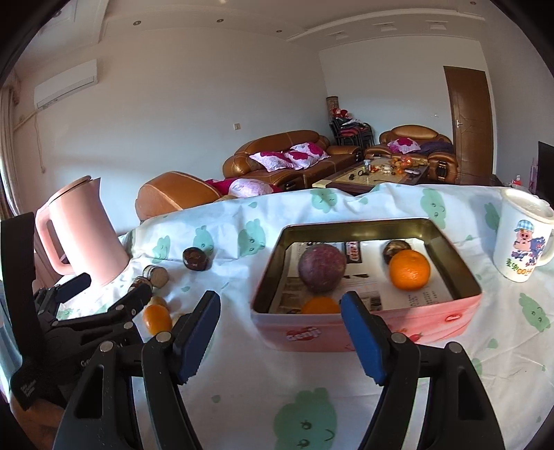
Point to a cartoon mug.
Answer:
[523, 239]

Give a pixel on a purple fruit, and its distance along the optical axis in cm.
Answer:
[322, 268], 20.0 cm

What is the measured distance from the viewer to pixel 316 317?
0.142 meters

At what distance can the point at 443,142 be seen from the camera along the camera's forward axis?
2370 millimetres

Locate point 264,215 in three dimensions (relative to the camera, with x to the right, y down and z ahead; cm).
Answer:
(-2.3, -3.4, 32.1)

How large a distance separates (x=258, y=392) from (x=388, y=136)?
408.7 cm

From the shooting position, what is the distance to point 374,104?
3281 millimetres

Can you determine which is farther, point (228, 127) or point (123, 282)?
point (228, 127)

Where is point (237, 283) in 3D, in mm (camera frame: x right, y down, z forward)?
(-51, 55, 250)

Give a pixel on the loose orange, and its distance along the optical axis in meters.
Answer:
[158,318], 0.195 meters

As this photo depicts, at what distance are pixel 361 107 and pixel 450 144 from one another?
196.1 centimetres

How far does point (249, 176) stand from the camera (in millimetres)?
2277

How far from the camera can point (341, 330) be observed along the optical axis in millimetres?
142

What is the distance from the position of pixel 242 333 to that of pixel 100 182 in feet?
7.584

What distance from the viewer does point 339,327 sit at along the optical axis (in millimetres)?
141

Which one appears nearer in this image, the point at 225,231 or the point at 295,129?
the point at 225,231

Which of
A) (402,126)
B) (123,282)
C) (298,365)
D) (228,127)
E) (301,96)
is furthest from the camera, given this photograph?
(301,96)

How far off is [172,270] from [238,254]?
0.390ft

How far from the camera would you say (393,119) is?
3187mm

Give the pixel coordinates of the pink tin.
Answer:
(311, 335)

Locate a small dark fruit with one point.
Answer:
(396, 246)

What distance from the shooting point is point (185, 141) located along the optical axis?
2.133 metres
